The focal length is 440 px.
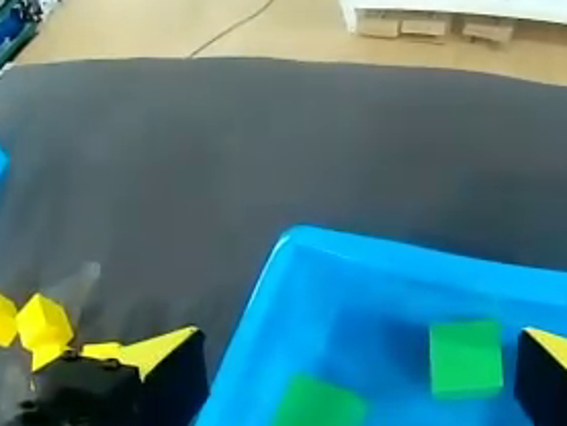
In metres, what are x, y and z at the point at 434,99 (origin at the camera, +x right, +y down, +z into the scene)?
(0.103, -0.079, 0.278)

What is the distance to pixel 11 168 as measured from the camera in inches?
18.13

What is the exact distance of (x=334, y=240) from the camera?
16.4 cm

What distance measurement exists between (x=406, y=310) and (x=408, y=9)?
4.539ft

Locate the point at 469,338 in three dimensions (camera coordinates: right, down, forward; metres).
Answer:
(0.073, 0.052, 0.158)

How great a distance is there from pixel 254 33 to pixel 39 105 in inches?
54.41

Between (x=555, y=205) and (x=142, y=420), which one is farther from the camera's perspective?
(x=555, y=205)

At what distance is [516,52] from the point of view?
1178mm

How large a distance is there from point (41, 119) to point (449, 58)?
1.218m

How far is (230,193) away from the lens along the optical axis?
0.983 feet

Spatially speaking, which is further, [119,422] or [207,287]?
[207,287]

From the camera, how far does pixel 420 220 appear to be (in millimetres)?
235

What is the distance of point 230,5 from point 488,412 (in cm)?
215.3

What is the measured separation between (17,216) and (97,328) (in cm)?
20.7

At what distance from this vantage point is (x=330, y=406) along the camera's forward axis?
18.5 cm

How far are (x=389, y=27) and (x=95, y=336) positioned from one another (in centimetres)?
145.5

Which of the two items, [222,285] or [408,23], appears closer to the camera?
[222,285]

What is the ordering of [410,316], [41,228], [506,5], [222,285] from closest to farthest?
[410,316]
[222,285]
[41,228]
[506,5]

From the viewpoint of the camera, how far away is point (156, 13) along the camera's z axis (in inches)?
88.83

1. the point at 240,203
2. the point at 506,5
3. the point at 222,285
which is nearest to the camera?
the point at 222,285

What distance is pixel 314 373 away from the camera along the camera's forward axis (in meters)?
0.203

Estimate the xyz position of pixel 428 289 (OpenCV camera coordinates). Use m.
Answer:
(0.055, 0.030, 0.157)

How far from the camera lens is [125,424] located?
3.03 inches
